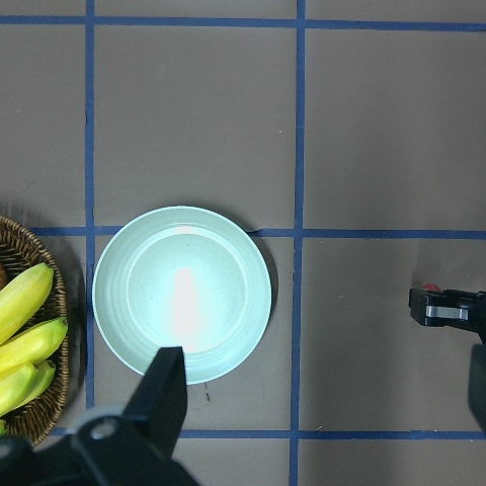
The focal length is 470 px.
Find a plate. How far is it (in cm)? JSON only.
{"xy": [181, 280], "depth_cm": 53.5}
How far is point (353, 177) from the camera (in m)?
0.535
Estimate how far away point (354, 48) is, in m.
0.528
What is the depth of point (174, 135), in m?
0.531
